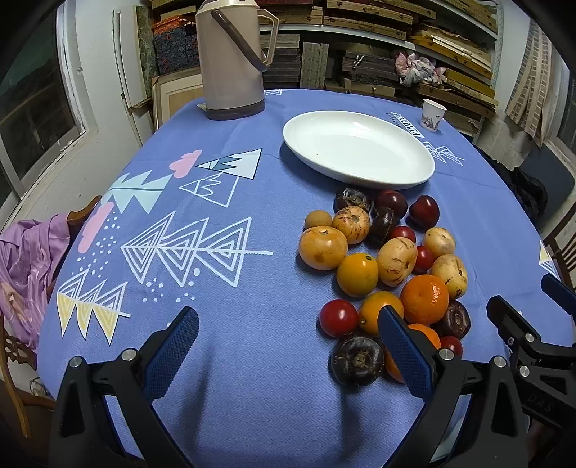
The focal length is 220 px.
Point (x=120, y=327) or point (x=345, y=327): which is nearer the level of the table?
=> Point (x=120, y=327)
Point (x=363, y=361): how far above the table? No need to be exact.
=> Approximately 0.02 m
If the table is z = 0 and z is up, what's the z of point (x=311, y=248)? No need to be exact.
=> Approximately 0.03 m
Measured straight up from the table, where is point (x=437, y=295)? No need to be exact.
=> Approximately 0.04 m
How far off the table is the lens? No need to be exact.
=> Approximately 0.18 m
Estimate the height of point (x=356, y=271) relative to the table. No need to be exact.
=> Approximately 0.03 m
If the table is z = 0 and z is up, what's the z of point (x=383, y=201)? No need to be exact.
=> Approximately 0.03 m
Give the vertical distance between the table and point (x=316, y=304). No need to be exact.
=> Approximately 0.00 m
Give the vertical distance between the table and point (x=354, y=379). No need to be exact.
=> Approximately 0.02 m
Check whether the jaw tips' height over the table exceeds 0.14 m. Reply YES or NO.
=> NO
